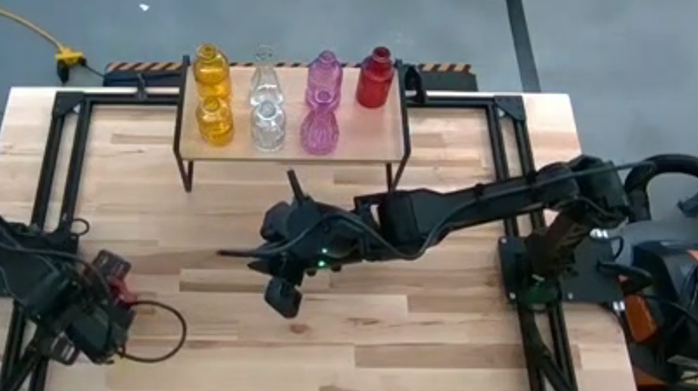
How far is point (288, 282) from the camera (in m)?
0.72
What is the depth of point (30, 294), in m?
0.69
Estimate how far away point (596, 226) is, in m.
0.68
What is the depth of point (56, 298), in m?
0.70
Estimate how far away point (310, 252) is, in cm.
73.0
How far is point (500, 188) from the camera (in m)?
0.65
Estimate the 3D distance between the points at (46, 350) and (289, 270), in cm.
40.3
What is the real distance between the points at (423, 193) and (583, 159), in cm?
20.3
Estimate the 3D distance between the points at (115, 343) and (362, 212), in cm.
38.2
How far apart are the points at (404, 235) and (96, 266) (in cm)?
49.6
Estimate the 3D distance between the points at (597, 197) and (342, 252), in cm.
31.8
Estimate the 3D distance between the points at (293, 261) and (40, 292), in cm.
32.3
